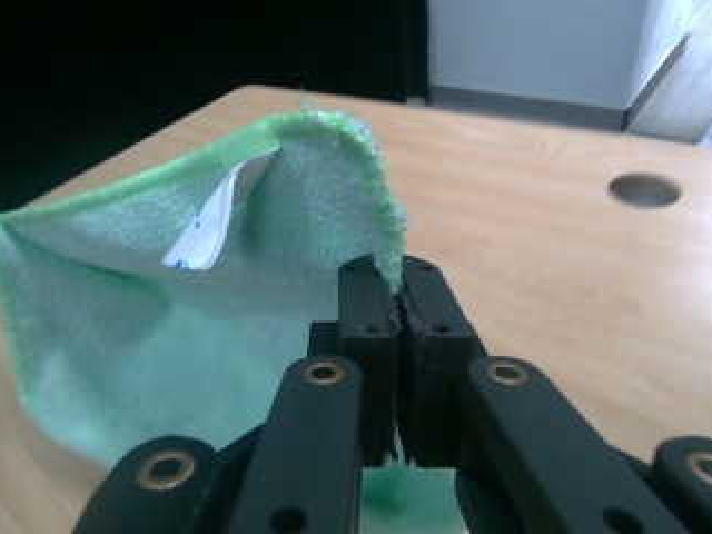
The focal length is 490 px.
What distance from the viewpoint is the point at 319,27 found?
4.579ft

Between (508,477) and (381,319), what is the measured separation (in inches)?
1.29

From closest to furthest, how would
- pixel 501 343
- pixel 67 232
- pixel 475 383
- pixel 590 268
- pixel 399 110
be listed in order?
pixel 475 383, pixel 67 232, pixel 501 343, pixel 590 268, pixel 399 110

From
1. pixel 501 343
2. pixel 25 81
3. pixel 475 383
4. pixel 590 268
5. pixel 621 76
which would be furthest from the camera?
pixel 621 76

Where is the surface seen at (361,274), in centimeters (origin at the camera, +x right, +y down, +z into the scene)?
(0.1, 0.2, 9.9)

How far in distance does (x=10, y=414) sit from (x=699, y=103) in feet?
7.053

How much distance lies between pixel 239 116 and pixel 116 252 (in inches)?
20.86

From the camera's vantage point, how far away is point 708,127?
5.244 ft

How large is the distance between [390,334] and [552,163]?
15.96 inches

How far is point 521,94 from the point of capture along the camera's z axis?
1.801 metres

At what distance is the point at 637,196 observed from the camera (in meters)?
0.381

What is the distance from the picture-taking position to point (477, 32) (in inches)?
69.05

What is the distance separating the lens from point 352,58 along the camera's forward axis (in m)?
1.566

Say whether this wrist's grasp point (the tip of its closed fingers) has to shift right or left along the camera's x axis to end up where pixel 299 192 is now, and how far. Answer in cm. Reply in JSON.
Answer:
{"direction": "left", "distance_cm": 1.9}

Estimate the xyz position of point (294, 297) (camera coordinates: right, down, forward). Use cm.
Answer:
(-1.7, 0.8, 13.3)

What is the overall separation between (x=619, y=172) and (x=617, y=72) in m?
1.475

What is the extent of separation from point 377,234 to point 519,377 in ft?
0.145

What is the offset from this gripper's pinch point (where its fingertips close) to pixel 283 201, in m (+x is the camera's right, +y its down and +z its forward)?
(-0.023, -0.022, 0.002)

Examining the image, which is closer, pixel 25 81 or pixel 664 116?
pixel 25 81

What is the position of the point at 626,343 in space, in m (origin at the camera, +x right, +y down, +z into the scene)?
(0.155, 0.044, 0.279)

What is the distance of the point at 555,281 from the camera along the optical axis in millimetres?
325

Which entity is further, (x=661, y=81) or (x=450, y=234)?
(x=661, y=81)

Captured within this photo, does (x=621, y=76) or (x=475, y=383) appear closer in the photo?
(x=475, y=383)

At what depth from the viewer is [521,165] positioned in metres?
0.437

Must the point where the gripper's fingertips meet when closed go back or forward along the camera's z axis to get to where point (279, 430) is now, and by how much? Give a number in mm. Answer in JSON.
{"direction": "back", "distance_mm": 54}

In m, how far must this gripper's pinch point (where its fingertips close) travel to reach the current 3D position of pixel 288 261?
0.027

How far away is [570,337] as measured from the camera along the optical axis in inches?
11.38
